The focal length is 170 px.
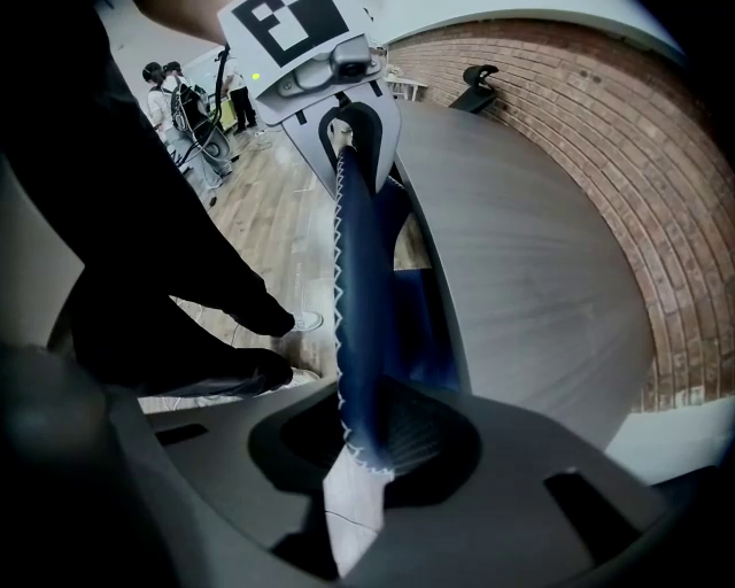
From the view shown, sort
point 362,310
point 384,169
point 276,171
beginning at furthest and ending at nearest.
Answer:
point 276,171 > point 384,169 > point 362,310

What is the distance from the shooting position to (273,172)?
1423 mm

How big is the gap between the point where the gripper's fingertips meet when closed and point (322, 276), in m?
0.915

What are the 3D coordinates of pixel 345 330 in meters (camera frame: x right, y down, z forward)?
(-0.013, 0.021, 0.091)

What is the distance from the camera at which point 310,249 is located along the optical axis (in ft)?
3.413

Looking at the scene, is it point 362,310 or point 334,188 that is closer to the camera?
point 362,310

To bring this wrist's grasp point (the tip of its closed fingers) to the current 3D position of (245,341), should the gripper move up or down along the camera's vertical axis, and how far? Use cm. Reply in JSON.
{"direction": "down", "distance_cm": 21.9}

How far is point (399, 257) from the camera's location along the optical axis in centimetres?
103.5

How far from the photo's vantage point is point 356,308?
3.79 inches

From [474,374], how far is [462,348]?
0.082 ft

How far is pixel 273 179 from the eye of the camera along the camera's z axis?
1.371 meters

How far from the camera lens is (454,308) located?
146mm

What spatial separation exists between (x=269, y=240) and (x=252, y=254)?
150 mm

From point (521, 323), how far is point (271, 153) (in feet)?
8.791

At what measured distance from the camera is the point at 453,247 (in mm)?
173

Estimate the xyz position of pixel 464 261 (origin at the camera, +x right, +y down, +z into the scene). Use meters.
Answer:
(0.101, -0.033, 0.167)

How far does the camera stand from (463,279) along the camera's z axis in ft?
0.518

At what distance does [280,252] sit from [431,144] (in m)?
1.021

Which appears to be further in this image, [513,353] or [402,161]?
[402,161]

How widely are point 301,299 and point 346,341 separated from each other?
2.950 ft

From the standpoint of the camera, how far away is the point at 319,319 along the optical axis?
866 mm

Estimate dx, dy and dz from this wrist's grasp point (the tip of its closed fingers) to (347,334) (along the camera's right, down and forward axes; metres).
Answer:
(-0.004, -0.030, -0.016)

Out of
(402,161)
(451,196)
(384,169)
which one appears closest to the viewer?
(384,169)

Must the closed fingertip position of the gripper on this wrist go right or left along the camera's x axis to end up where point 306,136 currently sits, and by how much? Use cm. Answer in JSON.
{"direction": "left", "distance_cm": 4.5}

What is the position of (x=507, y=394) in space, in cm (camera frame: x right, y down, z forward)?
(12.2, 9.0, 11.4)

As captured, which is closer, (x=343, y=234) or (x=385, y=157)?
(x=343, y=234)

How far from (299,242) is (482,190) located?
3.485 ft
